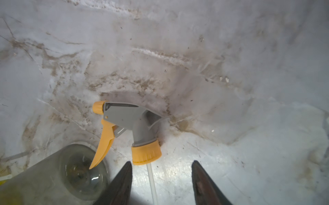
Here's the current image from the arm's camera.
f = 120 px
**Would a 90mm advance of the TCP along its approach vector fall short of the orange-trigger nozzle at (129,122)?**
No.

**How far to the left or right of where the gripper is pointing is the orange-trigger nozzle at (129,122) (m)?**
0.035 to the left

